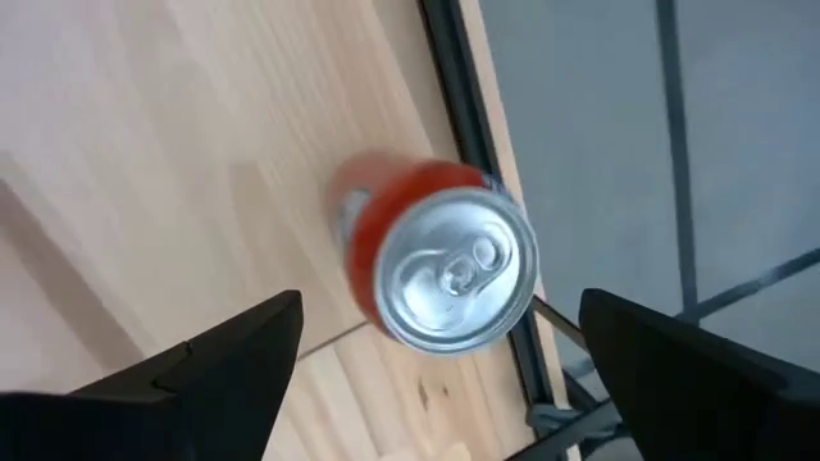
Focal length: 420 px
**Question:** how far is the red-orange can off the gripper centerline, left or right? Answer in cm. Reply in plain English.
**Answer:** The lateral offset of the red-orange can from the gripper fingertips is 0.4 centimeters to the left.

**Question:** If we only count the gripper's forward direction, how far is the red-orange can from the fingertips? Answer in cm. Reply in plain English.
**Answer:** Counting only the direction the gripper points, the red-orange can is ahead of the jaw tips by 2.2 centimeters.

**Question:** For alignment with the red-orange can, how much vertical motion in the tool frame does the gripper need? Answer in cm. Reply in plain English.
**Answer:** From the hand camera's perspective, the red-orange can is offset from the gripper centerline by 1.3 centimeters up.

